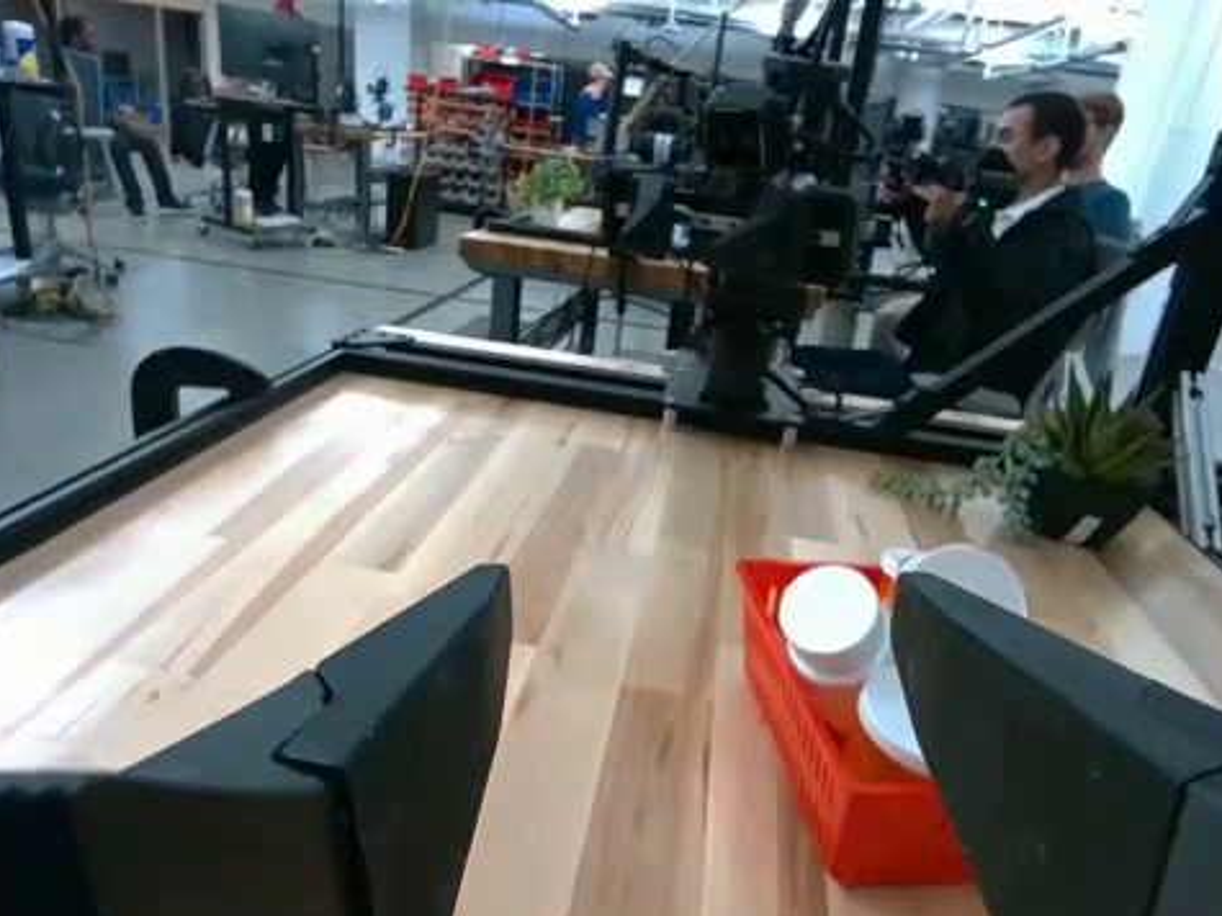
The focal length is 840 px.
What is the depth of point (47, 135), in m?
3.634
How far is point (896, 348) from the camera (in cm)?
202.1
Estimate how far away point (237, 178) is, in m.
5.144
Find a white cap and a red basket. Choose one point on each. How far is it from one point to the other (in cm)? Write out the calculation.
White cap: at (829, 600), depth ~ 30.2 cm
Red basket: at (886, 840), depth ~ 28.5 cm
Offset across the image ~ 8.1 cm
Depth offset = 30.2 - 28.5 = 1.7 cm
Distance = sqrt(offset across the image**2 + depth offset**2) = sqrt(8.1**2 + 1.7**2) = 8.3 cm
